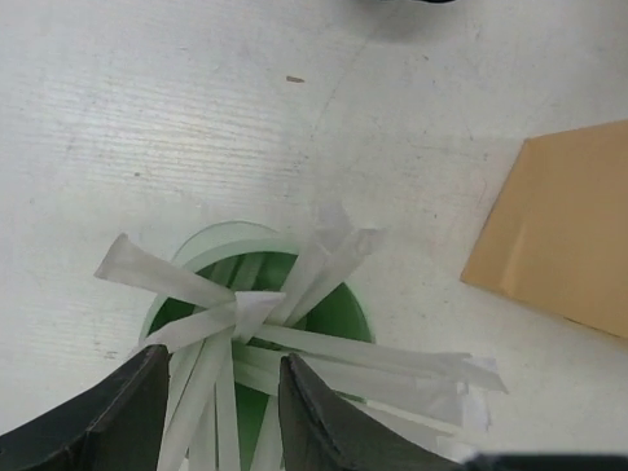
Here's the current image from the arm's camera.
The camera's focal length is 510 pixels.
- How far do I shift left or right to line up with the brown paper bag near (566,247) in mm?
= 184 right
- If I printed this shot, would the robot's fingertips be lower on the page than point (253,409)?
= no
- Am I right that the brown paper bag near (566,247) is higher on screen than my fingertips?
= yes
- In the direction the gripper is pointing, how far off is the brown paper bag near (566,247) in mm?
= 121
